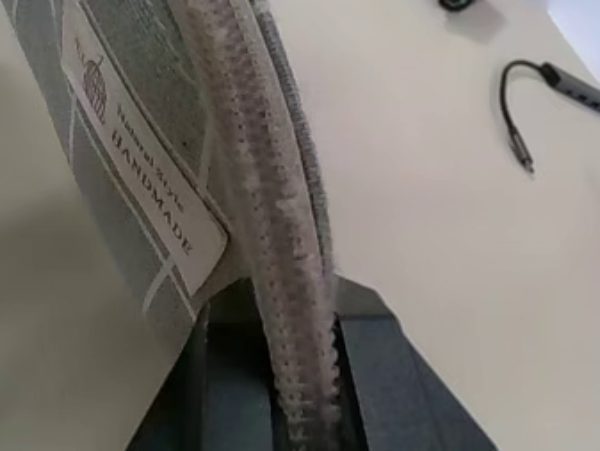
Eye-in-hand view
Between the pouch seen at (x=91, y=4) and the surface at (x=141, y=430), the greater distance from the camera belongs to the pouch seen at (x=91, y=4).
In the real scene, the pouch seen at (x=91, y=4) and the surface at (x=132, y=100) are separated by 0.7 inches, point to point.
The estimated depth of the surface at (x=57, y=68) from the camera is 5.9 inches.
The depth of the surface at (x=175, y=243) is 4.5 inches.
